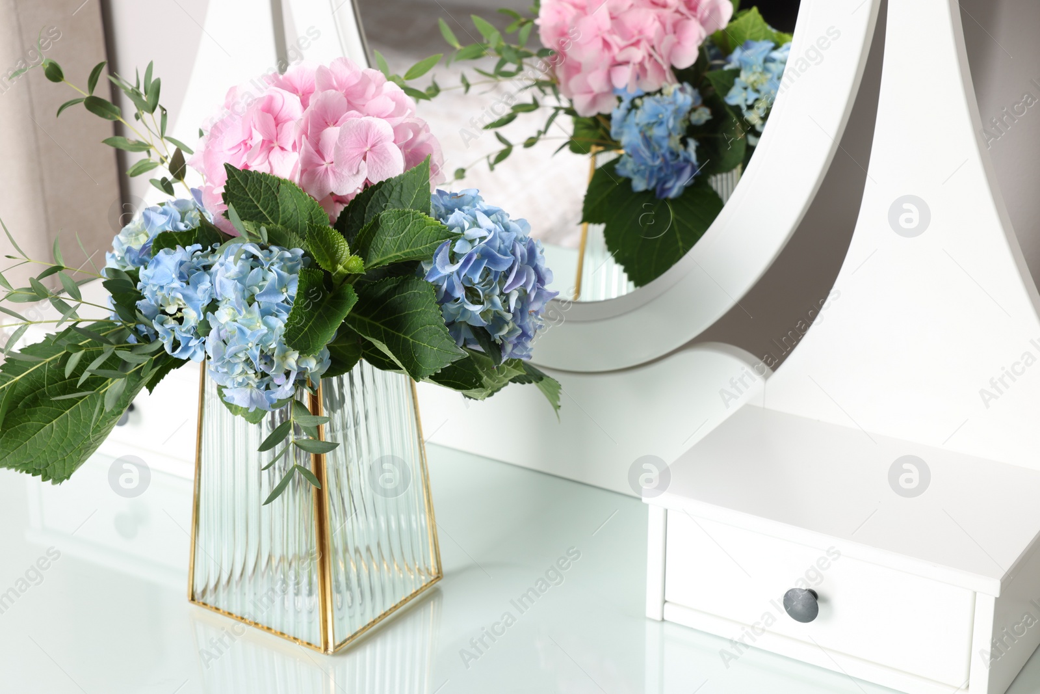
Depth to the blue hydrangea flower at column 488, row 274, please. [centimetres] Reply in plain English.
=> Along the camera's viewing axis, the blue hydrangea flower at column 488, row 274 is 92.2 cm out.
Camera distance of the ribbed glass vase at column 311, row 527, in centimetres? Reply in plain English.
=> The distance from the camera to the ribbed glass vase at column 311, row 527 is 97.4 cm.
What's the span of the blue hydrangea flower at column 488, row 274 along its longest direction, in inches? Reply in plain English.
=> Measured along its longest side, the blue hydrangea flower at column 488, row 274 is about 4.1 in.
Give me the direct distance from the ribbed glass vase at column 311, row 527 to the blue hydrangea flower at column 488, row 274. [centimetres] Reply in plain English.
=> Straight-line distance, the ribbed glass vase at column 311, row 527 to the blue hydrangea flower at column 488, row 274: 19.9 cm.
